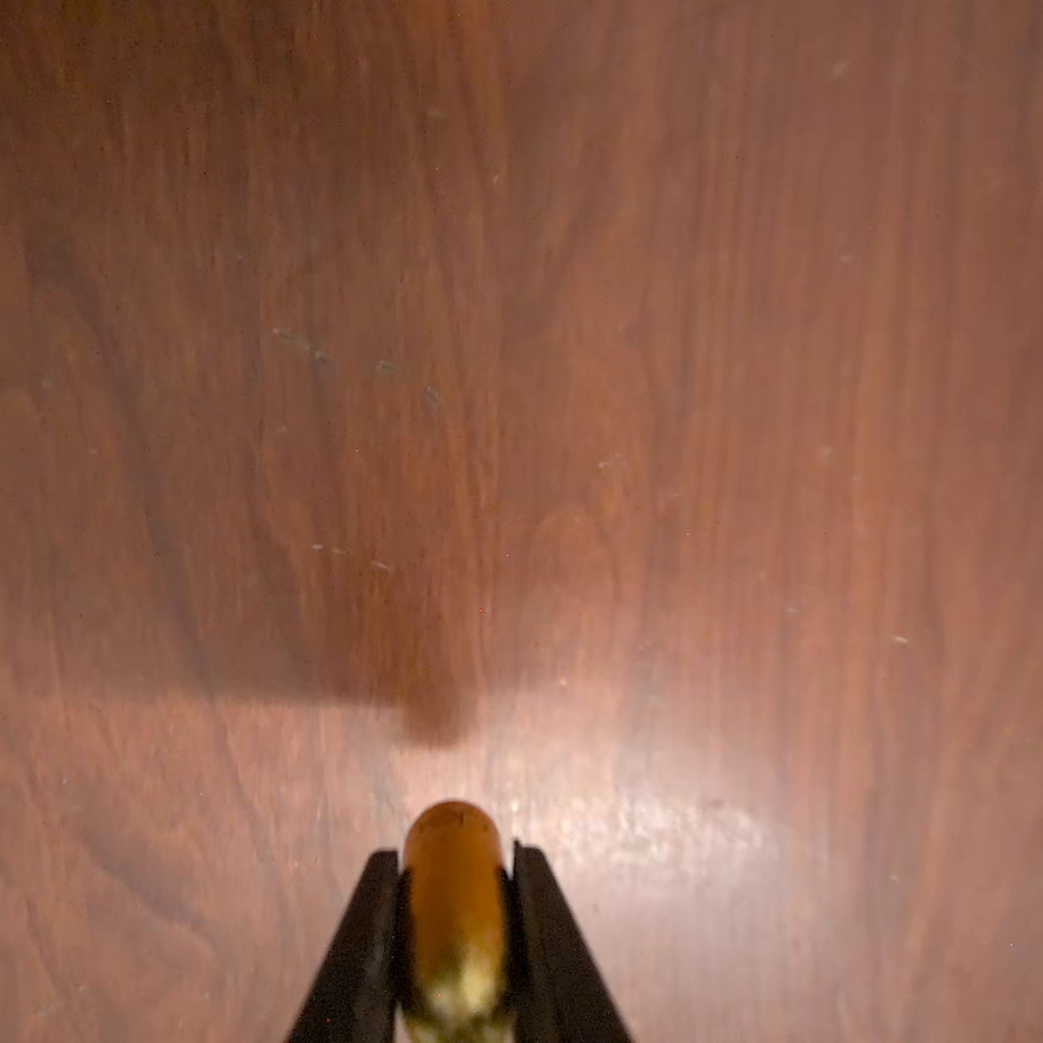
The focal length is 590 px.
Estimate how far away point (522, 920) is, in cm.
7.3
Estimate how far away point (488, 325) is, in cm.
11.3
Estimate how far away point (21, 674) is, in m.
0.121
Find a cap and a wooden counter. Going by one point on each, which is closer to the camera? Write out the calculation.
Cap: pixel (453, 890), depth ≈ 7.9 cm
Wooden counter: pixel (813, 451), depth ≈ 12.1 cm
Depths: 7.9 < 12.1
Closer: cap
